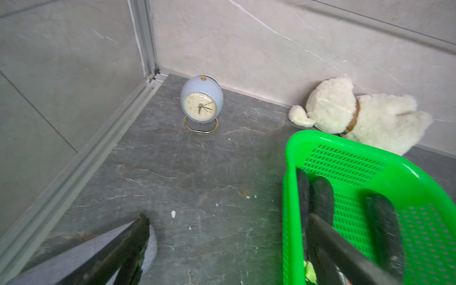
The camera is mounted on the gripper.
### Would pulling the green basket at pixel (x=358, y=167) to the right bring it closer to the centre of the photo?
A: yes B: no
B

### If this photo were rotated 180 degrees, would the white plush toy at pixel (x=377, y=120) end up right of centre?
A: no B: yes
A

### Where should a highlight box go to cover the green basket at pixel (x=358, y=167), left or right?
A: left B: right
B

